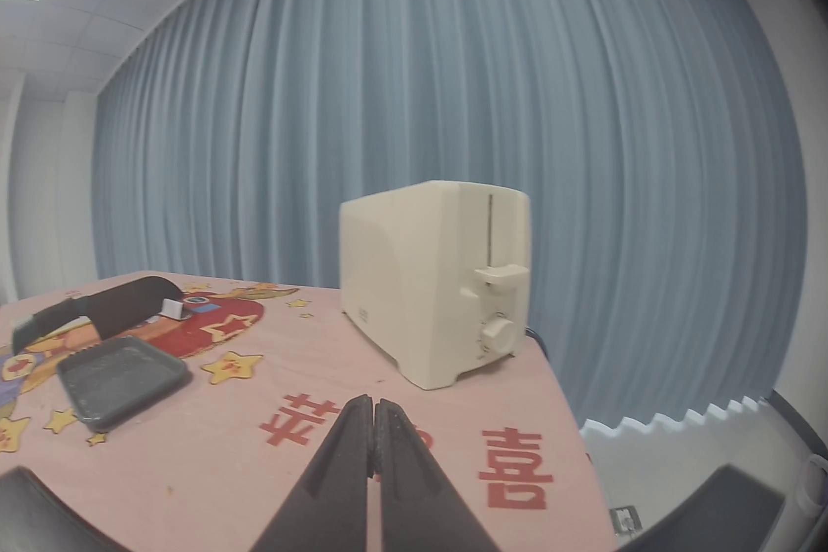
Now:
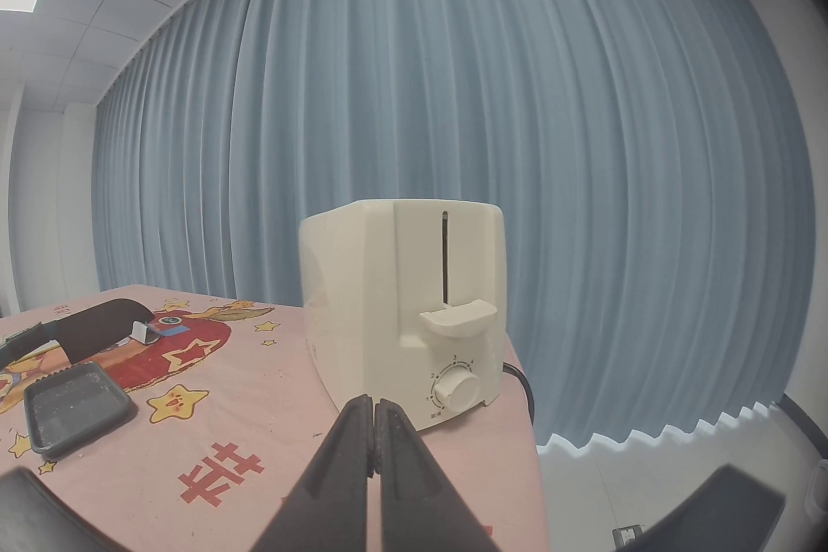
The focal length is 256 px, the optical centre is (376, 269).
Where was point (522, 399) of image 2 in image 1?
[542, 358]
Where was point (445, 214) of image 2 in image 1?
[490, 196]
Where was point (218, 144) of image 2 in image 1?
[227, 134]
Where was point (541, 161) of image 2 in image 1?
[544, 160]
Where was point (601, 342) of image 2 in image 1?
[596, 331]
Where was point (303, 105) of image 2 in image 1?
[316, 98]
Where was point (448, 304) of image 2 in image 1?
[491, 266]
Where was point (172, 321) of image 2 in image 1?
[199, 300]
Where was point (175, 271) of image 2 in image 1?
[179, 258]
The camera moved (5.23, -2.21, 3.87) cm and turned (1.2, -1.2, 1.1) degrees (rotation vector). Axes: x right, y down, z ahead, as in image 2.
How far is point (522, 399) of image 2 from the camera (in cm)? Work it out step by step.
Same point in image 1: (542, 358)
Lens distortion: too large to triangulate
Depth by eye ≈ 18.8 cm
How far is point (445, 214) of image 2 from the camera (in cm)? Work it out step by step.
Same point in image 1: (490, 196)
Lens distortion: too large to triangulate
Depth by eye ≈ 15.3 cm
